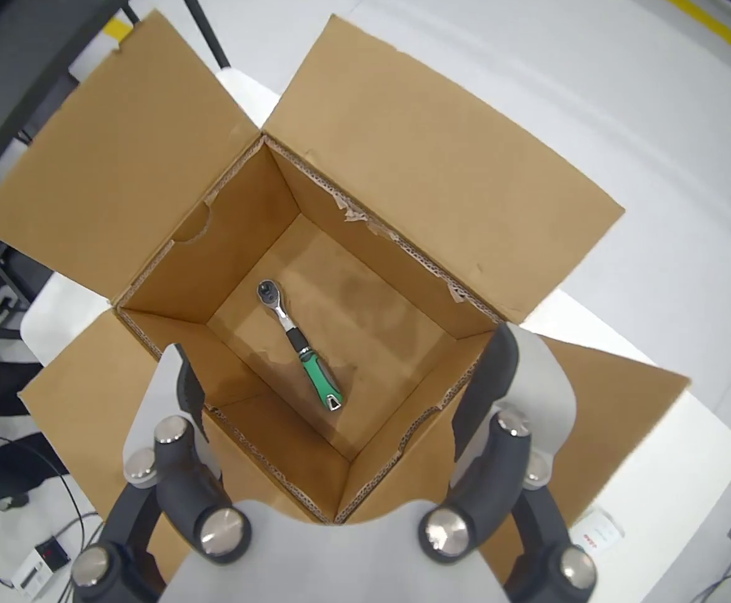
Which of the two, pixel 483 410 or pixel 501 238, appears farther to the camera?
pixel 501 238

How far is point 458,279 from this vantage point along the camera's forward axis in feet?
0.87

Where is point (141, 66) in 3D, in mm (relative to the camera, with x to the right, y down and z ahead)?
(-182, -191, 226)

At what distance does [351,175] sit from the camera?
279 mm

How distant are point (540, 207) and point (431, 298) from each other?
0.460 ft

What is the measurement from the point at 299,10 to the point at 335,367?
156.6 centimetres

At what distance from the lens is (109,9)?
41.2 centimetres

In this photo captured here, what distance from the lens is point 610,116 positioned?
114.8 centimetres

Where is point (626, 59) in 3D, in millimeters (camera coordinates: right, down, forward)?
(1080, -999, 1195)

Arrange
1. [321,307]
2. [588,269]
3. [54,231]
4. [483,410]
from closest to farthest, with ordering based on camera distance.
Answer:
[483,410] → [54,231] → [321,307] → [588,269]

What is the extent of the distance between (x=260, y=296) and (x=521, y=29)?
1580mm

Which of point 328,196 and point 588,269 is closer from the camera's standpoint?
point 328,196

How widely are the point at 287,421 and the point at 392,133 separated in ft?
1.08

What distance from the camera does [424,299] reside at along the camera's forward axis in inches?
14.37

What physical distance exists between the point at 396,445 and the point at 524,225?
0.23m

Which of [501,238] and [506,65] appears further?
[506,65]

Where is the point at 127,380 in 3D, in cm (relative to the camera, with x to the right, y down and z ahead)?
(-21.9, 7.4, 26.2)

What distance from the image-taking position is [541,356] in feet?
0.28

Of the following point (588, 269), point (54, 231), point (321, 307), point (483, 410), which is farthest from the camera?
point (588, 269)

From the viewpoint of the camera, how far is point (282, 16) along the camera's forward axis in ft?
4.00

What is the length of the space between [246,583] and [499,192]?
282 millimetres

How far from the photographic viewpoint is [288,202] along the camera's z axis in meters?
0.40

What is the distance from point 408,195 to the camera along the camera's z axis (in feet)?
0.89
